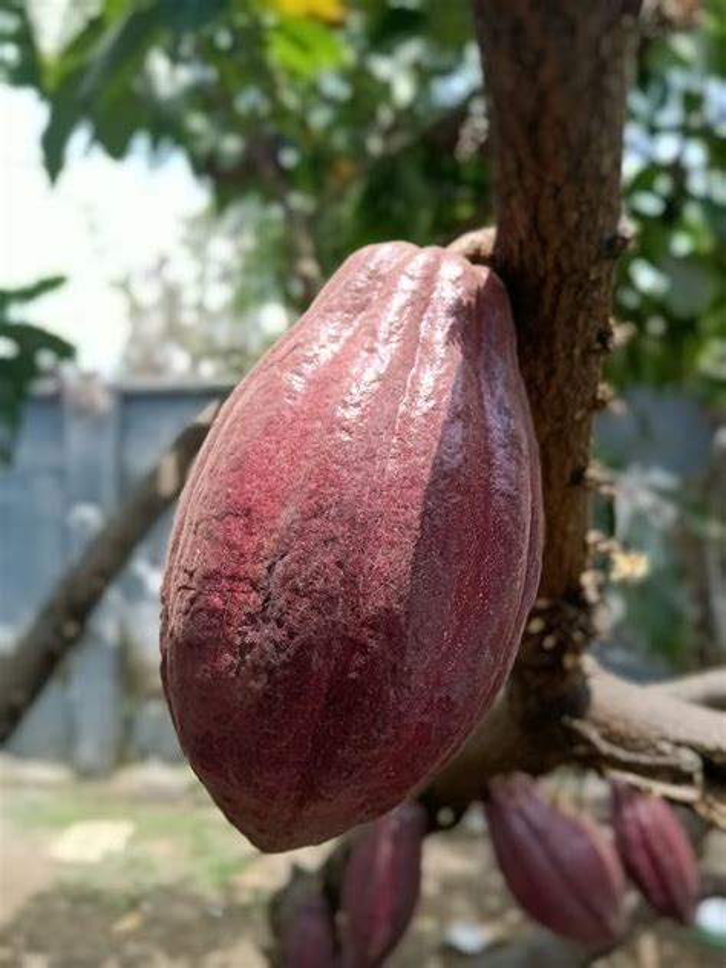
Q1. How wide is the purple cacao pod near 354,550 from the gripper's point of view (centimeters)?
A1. 9.6

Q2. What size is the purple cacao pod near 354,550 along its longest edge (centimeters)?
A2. 16.5

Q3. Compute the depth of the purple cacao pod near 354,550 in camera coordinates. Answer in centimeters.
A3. 46.3

